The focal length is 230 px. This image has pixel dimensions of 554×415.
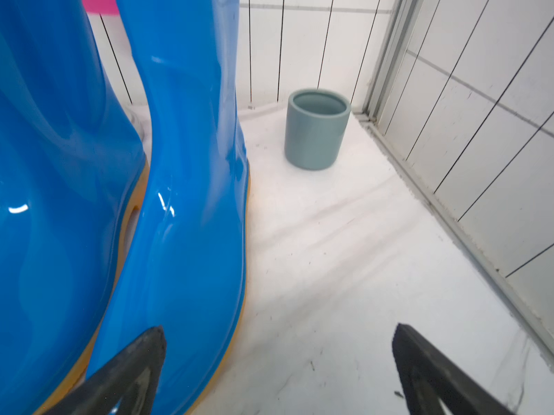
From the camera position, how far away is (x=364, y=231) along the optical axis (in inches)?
9.86

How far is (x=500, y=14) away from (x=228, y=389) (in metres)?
0.43

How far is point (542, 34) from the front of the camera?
220 mm

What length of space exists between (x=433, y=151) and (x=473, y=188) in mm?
82

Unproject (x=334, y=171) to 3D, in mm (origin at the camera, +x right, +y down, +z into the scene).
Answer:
(79, -46, 317)

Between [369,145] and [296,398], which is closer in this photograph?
[296,398]

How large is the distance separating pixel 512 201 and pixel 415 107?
19.6cm

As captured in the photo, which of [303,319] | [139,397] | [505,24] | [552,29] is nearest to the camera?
[139,397]

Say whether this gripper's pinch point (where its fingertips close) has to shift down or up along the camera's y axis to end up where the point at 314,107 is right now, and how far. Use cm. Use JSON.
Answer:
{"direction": "up", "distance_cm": 17.6}

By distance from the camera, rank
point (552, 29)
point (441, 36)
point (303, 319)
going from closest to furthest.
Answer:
1. point (303, 319)
2. point (552, 29)
3. point (441, 36)

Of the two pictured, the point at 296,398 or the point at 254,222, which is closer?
the point at 296,398

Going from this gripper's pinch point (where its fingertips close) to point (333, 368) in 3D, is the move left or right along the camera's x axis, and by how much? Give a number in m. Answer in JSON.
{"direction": "right", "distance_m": 0.035}

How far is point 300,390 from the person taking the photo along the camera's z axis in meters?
0.15

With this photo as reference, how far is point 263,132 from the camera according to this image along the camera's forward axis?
1.240 feet

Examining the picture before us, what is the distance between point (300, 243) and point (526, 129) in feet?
0.84

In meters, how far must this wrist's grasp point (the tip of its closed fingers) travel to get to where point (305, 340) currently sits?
0.09

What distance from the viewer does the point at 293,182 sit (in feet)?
0.97

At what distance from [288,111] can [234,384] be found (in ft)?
0.85

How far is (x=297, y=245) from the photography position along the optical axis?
23.1cm

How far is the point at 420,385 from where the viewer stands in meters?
0.08

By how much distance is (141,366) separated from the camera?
0.249ft

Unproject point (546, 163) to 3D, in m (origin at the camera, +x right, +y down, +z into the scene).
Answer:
(0.261, -0.040, 0.223)

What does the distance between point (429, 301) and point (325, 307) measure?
0.311 feet

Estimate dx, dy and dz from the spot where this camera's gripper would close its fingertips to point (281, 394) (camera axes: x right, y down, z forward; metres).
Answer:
(-0.003, 0.064, 0.059)

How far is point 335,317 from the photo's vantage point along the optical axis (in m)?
0.19

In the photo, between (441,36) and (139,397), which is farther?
(441,36)

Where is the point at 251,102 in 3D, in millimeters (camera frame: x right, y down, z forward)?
(-49, -186, 444)
